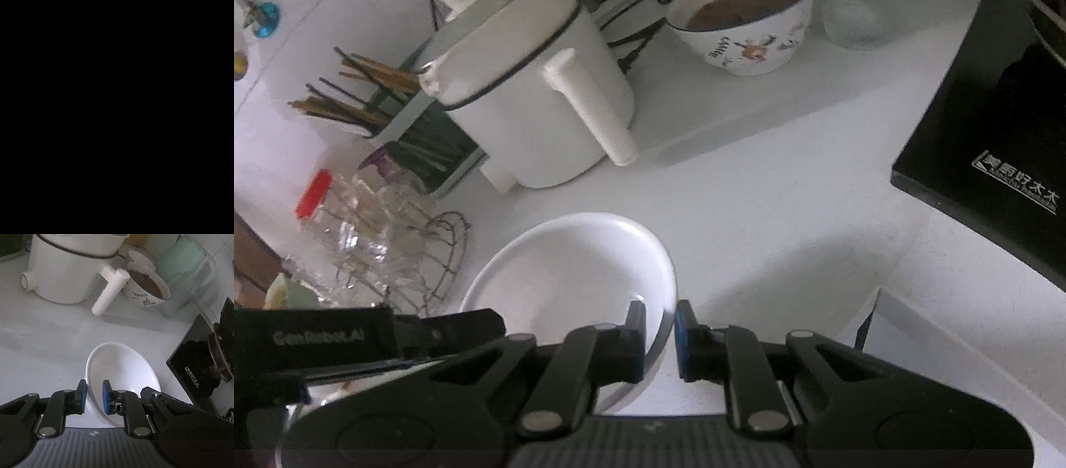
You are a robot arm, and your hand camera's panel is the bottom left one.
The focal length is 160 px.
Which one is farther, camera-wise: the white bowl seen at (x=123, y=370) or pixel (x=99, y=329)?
pixel (x=99, y=329)
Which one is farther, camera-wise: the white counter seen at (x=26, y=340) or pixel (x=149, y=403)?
white counter seen at (x=26, y=340)
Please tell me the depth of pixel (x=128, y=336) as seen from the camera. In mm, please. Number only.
377
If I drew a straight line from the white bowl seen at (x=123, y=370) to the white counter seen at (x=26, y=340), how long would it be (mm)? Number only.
172
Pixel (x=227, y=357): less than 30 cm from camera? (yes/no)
no
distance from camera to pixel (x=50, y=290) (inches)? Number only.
11.0
